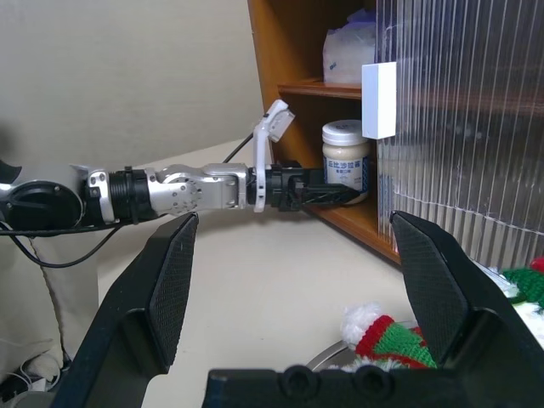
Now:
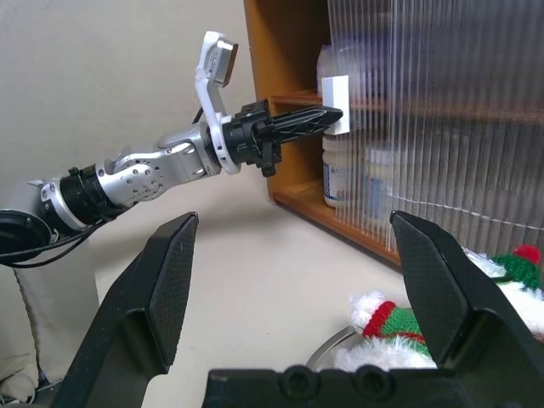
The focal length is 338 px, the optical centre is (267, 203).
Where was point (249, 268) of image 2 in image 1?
[250, 266]
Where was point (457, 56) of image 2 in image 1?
[472, 38]
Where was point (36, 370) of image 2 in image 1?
[61, 351]
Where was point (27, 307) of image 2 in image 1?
[51, 292]
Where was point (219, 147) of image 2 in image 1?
moved
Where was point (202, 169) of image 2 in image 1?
moved
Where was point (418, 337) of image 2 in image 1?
[412, 363]
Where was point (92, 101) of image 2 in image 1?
[106, 91]
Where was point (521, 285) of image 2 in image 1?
[536, 306]
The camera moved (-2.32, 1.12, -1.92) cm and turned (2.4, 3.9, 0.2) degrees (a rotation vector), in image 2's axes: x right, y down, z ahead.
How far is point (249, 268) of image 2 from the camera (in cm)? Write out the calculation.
Match in image 1: (250, 266)
Lens distortion: small
With the camera's turn undone = (250, 266) rotated by (-2.4, -3.9, -0.2) degrees = (227, 281)
Disparity in x = 227 - 249 = -22 px
Pixels from centre = 227 - 267 = -40 px
Depth = (focal length * move right - pixels from centre * move ahead) / disparity = (338 * (-2.32) - (-40) * (-1.92)) / (-22) = (-784.16 - 76.8) / (-22) = -860.96 / (-22) = 39.1 cm
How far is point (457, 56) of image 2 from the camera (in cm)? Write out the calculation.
Match in image 1: (472, 38)
Lens distortion: small
With the camera's turn undone = (472, 38) rotated by (-2.4, -3.9, -0.2) degrees = (438, 60)
Disparity in x = 438 - 457 = -19 px
Pixels from centre = 438 - 267 = 171 px
Depth = (focal length * move right - pixels from centre * move ahead) / disparity = (338 * (-2.32) - 171 * (-1.92)) / (-19) = (-784.16 - (-328.32)) / (-19) = -455.84 / (-19) = 24.0 cm
